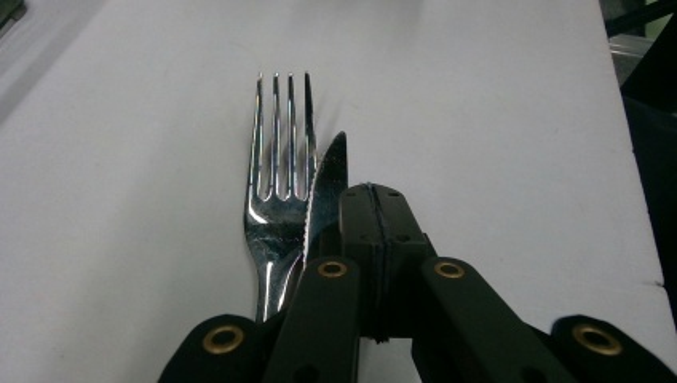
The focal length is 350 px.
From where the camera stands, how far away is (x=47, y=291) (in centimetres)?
10.6

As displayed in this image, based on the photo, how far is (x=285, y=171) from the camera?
0.12 meters

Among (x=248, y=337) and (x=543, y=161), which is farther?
(x=543, y=161)

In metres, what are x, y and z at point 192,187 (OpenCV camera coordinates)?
(-0.052, -0.001, 0.122)

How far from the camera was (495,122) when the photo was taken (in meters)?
0.14

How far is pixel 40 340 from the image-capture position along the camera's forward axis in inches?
3.92

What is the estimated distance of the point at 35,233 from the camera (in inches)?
4.47

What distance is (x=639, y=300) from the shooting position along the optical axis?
0.11 metres

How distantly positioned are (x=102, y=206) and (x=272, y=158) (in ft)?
0.20

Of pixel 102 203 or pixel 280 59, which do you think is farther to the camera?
pixel 280 59

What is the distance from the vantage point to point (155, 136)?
13.1cm

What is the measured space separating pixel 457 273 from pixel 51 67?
0.583ft

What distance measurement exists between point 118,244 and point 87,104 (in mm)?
65

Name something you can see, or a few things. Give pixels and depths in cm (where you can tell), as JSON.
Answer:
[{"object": "serrated knife", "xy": [326, 187]}, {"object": "white table", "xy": [481, 120], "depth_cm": 13.6}, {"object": "shiny metal fork", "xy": [280, 169]}]

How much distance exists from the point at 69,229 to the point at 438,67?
5.96 inches

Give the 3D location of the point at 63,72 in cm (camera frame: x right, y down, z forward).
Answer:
(-11.6, -5.0, 14.4)

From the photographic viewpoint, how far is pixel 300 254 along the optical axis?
0.09 meters

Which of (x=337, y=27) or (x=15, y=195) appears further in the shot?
(x=337, y=27)
